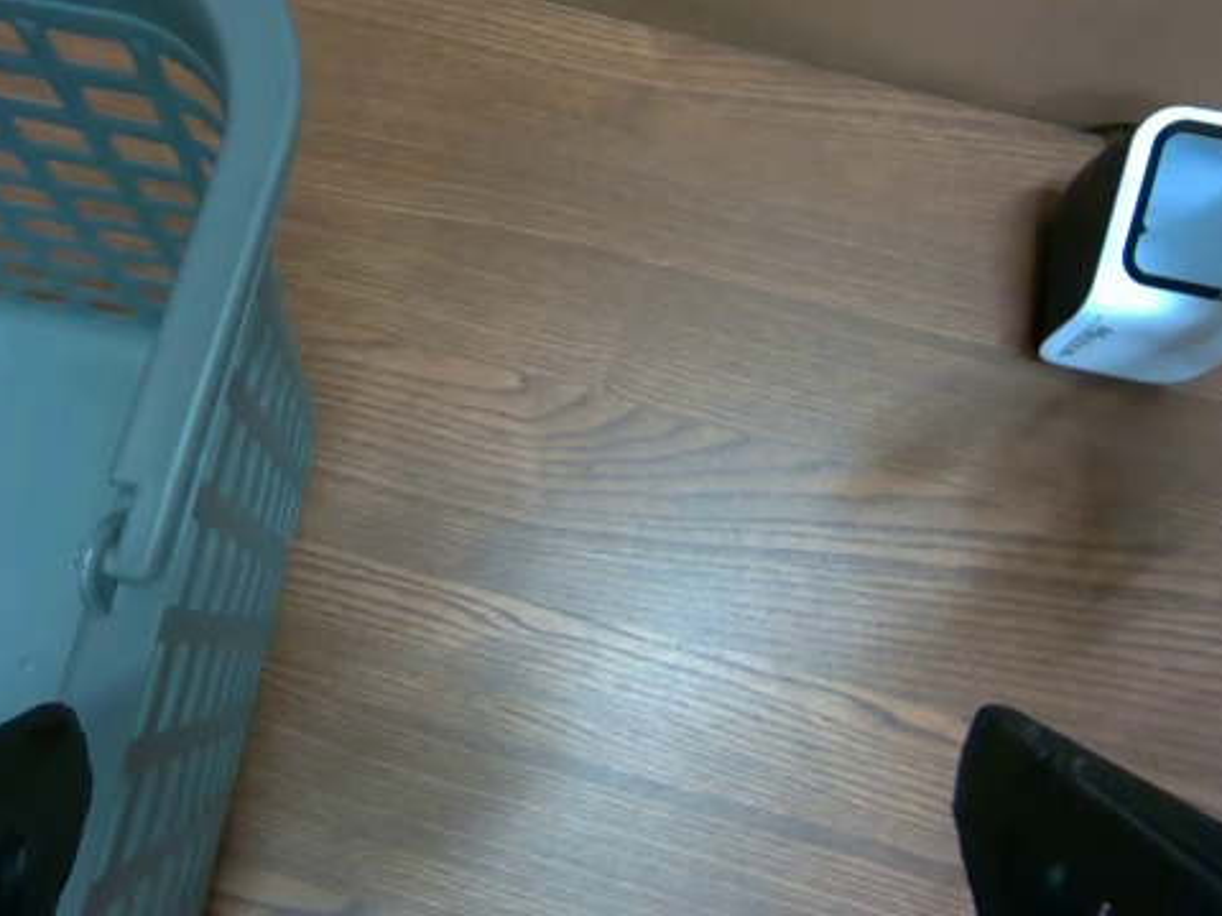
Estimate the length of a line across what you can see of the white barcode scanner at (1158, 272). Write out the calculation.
Physical span ≈ 14.4 cm
Opposite edges: (1138, 381), (1190, 108)
Apparent span = sqrt((1190 - 1138)^2 + (381 - 108)^2) = 278 px
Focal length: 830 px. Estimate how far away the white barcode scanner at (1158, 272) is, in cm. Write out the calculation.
Distance from the camera = focal length * physical span / apparent span = 830 * 14.4 / 278 = 43.0 cm
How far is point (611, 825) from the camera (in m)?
0.419
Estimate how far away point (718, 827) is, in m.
0.419
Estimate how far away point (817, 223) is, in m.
0.504
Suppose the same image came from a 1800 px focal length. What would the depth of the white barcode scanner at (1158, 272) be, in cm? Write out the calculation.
Distance from the camera = focal length * physical span / apparent span = 1800 * 14.4 / 278 = 93.2 cm
